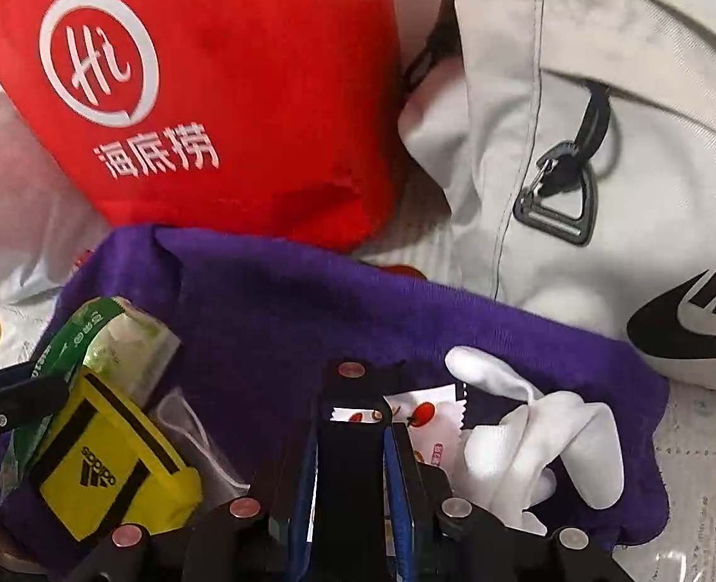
> The spot at pixel [591, 266] or the spot at pixel [565, 437], which one's closer?
A: the spot at pixel [565, 437]
B: the spot at pixel [591, 266]
A
> Estimate how far from the lens the spot at pixel [526, 244] is.
A: 10.0 inches
B: 5.8 inches
B
> From the spot at pixel [565, 437], how far is the spot at pixel [510, 513]?
A: 1.4 inches
B: 0.6 inches
C: 0.4 inches
D: 0.9 inches
A
